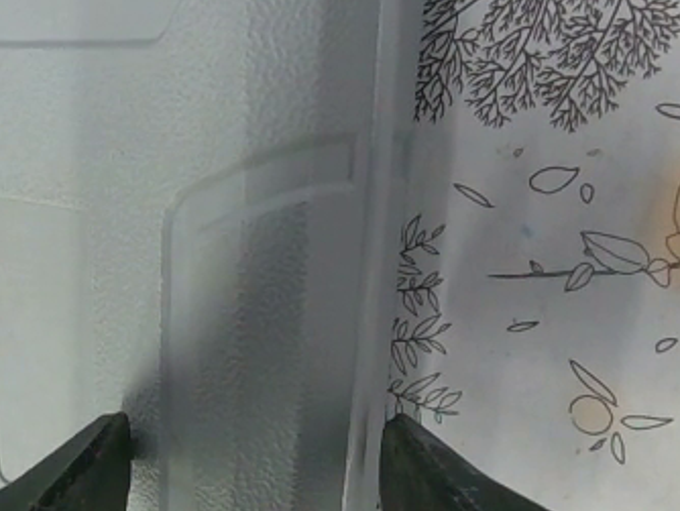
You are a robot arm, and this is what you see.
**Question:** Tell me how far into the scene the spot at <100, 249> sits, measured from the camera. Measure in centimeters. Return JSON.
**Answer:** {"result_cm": 14.1}

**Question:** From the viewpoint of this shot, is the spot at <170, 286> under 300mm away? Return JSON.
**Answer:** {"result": true}

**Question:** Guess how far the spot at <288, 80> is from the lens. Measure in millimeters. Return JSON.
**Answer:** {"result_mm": 121}

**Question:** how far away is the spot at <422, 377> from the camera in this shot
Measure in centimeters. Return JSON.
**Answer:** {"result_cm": 16.6}

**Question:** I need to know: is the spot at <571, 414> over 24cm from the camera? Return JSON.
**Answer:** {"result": false}

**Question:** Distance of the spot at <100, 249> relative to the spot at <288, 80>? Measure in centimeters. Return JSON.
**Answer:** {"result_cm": 4.8}

